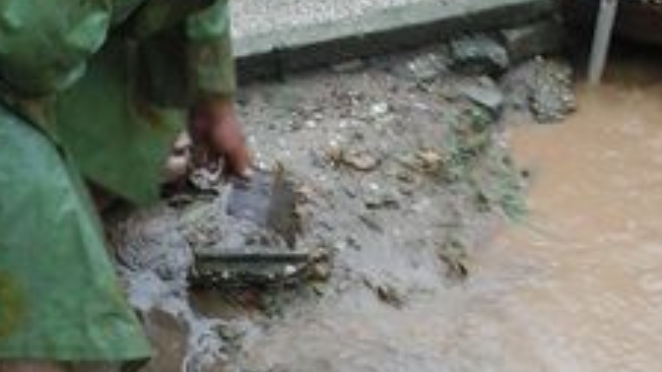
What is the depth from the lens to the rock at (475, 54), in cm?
443.8
